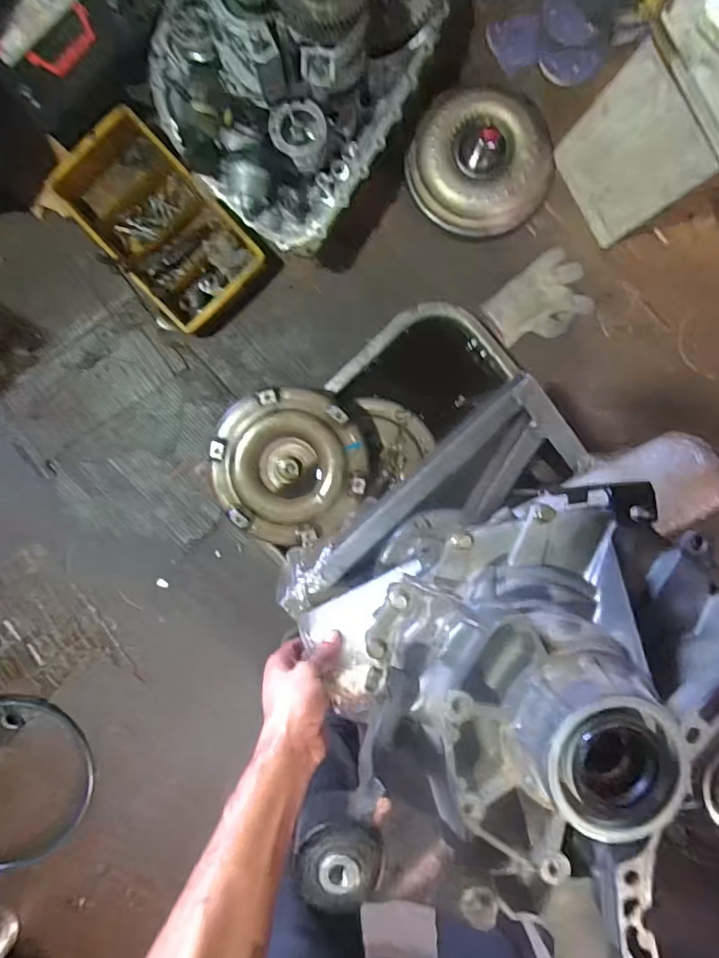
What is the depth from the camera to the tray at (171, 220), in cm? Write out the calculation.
Opposite edges: (78, 142), (234, 308)
Physical size across the line of sight: about 42.3 cm
Size in the image = sqrt((234 - 78)^2 + (308 - 142)^2) = 228 px
Focal length: about 520 px
Depth = focal length * physical size / size in the image = 520 * 42.3 / 228 = 96.5 cm
